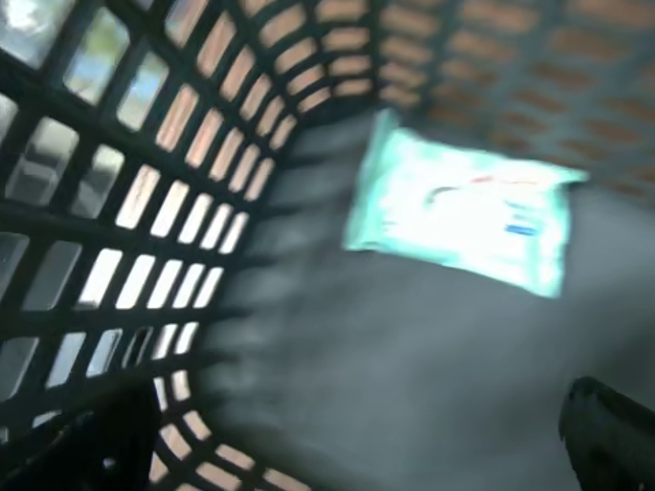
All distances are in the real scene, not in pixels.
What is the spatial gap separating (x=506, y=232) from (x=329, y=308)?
0.384 ft

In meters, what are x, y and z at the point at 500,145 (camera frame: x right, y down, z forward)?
(0.102, -0.059, 0.253)

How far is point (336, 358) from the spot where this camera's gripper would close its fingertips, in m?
0.187

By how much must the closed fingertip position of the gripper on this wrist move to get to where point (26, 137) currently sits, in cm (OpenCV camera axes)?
(-9.1, -6.5, 3.6)

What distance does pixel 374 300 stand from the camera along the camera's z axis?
0.279 m

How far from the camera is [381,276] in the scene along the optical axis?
28.0 centimetres

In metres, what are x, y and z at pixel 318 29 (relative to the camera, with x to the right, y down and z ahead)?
(-0.004, -0.105, 0.215)

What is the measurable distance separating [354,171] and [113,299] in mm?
160

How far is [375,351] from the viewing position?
0.906ft

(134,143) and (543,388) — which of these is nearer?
(134,143)

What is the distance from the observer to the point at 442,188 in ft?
0.818

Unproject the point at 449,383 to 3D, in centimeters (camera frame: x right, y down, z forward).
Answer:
(7.6, 8.6, 27.0)

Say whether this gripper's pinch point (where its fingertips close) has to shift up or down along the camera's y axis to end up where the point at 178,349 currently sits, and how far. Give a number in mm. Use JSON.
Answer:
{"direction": "down", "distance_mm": 25}

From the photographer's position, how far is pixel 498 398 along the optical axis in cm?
26.6

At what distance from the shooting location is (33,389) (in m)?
0.169

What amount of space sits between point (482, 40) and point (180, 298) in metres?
0.192

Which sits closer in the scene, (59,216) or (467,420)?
(59,216)

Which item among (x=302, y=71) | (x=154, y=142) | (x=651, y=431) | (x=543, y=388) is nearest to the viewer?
(x=651, y=431)

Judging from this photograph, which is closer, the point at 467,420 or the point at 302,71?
the point at 302,71

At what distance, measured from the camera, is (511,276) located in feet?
0.836

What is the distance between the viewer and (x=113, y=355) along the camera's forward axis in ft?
0.672

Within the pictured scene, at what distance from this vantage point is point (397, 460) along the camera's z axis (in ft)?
0.879

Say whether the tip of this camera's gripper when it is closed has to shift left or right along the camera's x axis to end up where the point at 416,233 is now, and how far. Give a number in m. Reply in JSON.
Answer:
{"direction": "right", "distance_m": 0.047}

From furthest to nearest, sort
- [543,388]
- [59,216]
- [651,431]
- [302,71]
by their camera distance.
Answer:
[543,388] > [302,71] > [59,216] > [651,431]

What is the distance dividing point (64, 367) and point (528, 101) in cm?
23.3

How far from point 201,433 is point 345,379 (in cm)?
8.9

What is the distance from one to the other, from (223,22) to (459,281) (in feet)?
0.630
